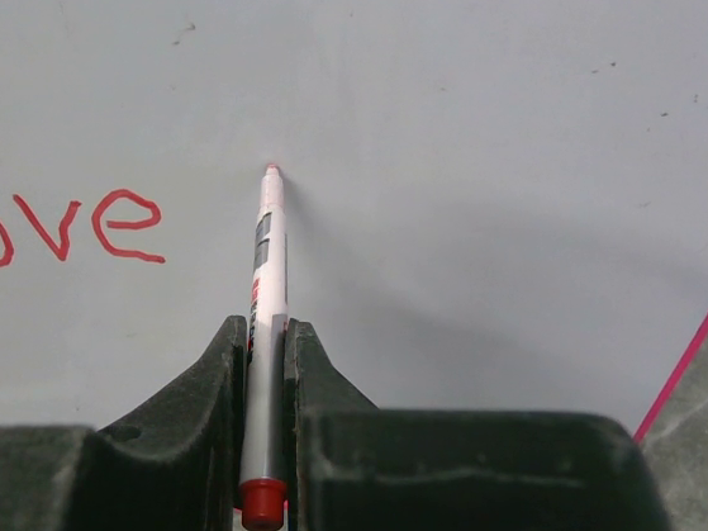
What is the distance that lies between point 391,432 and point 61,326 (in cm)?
23.1

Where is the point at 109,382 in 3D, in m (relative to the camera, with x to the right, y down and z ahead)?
(-0.115, 0.055, 0.246)

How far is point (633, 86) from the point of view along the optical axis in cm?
21.3

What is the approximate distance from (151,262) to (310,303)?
0.071m

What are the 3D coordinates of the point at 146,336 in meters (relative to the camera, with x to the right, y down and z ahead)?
(-0.093, 0.032, 0.237)

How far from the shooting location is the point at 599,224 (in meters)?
0.247

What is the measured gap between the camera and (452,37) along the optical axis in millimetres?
191

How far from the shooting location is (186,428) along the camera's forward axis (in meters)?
0.078

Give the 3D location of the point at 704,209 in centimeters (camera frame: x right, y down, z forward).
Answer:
(15.0, -2.4, 25.3)

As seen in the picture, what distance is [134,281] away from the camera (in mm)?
221

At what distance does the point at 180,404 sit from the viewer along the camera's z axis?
8.9 centimetres

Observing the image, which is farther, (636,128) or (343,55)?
(636,128)

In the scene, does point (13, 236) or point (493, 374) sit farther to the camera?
point (493, 374)

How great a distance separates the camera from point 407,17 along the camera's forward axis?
0.184 m

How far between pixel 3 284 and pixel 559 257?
0.780 ft

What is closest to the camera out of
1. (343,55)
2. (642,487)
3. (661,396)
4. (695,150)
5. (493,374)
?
(642,487)

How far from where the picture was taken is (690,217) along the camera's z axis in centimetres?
25.4

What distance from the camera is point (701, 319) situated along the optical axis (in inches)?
11.62

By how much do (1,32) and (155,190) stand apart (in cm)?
7.0

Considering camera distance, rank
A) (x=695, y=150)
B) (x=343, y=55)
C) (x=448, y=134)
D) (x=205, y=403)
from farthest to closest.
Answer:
(x=695, y=150) → (x=448, y=134) → (x=343, y=55) → (x=205, y=403)

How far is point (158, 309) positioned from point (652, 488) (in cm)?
22.1

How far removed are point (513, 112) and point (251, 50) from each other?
99 mm

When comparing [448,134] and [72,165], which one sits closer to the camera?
[72,165]
